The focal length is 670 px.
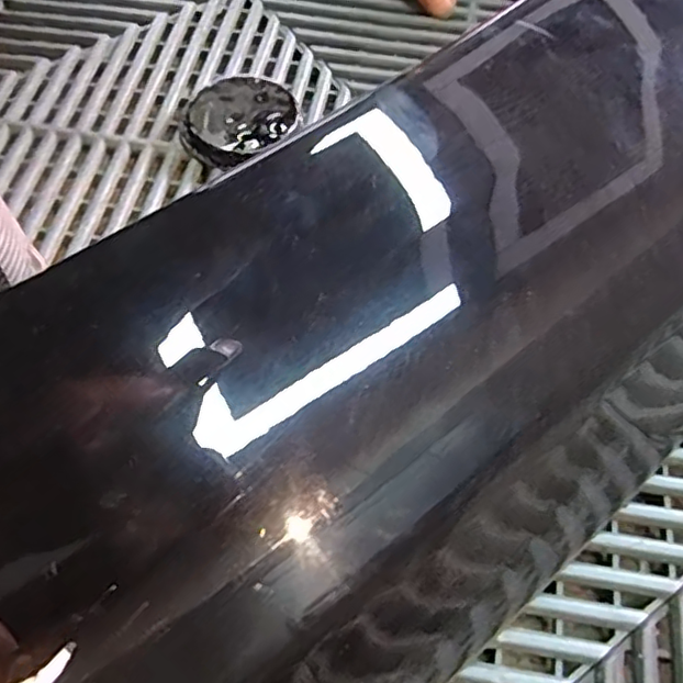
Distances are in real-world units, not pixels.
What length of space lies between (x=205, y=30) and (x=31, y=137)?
121mm

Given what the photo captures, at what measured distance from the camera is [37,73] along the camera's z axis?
1.234 feet

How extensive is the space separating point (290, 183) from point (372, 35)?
0.800 feet

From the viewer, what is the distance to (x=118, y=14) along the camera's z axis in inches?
15.80

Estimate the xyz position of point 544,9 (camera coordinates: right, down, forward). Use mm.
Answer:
(71, -117, 236)

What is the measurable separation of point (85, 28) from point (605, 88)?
31.3cm

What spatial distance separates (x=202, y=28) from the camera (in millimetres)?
398

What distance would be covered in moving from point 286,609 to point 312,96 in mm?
289

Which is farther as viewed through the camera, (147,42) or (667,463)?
(147,42)

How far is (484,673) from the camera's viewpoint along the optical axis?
21.9 cm

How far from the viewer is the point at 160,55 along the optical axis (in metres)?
0.386

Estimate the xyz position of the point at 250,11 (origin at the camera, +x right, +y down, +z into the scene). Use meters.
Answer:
(-0.055, -0.199, 0.408)

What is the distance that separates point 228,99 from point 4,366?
0.228m

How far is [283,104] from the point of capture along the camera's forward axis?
351 millimetres

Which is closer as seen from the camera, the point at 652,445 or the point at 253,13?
the point at 652,445

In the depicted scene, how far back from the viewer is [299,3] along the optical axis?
0.412 m

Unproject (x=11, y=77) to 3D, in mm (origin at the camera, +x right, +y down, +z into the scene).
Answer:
(-182, -146, 376)

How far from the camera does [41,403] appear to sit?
0.548ft

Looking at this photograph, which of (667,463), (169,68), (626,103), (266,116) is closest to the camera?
(626,103)

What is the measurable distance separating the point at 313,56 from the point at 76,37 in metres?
0.138

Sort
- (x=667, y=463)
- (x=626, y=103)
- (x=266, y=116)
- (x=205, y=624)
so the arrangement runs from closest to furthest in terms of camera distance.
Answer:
(x=205, y=624)
(x=626, y=103)
(x=667, y=463)
(x=266, y=116)

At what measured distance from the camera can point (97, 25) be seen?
1.307 feet

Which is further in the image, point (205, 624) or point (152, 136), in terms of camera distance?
point (152, 136)
